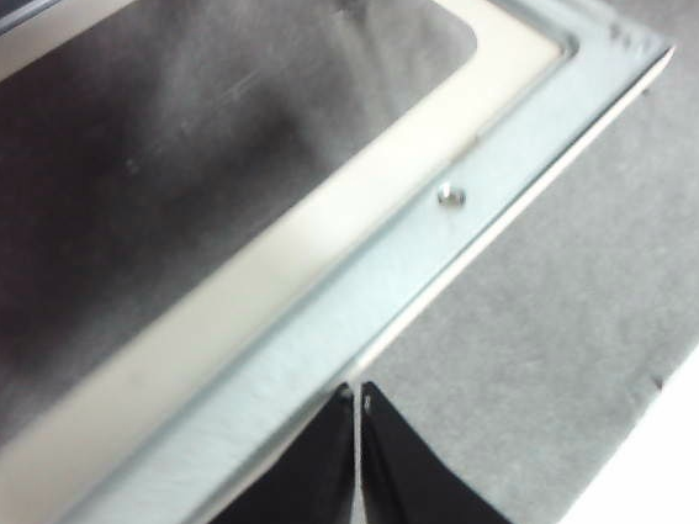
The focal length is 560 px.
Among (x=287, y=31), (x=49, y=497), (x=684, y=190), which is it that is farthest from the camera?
(x=684, y=190)

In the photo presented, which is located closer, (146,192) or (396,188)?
(396,188)

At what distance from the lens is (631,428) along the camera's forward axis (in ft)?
0.95

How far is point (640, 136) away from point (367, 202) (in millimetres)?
216

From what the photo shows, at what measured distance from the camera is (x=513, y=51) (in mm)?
198

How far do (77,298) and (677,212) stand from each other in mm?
307

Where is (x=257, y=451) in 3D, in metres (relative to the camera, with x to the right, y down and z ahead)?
(-0.023, 0.046, 0.137)

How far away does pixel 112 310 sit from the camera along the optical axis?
8.46 inches

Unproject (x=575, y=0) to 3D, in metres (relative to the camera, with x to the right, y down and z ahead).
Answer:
(0.083, -0.096, 0.205)

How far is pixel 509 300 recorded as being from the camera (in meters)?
0.27

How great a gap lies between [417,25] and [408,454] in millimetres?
235

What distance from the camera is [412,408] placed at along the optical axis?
0.25 meters

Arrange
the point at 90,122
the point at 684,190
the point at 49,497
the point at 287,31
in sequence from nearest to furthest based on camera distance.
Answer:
the point at 49,497
the point at 90,122
the point at 287,31
the point at 684,190

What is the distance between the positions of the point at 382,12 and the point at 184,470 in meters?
0.22

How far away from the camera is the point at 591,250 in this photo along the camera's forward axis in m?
0.29

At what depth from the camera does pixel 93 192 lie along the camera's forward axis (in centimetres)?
21.7

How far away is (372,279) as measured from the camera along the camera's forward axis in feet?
0.51

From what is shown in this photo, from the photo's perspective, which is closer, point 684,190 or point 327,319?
point 327,319

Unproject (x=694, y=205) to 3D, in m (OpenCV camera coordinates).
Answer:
(0.198, -0.032, 0.319)

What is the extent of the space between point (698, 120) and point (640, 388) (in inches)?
6.39

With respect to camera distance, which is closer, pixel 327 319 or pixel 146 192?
pixel 327 319

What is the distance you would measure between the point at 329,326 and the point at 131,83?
0.14 meters

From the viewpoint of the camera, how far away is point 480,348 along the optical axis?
0.870 feet
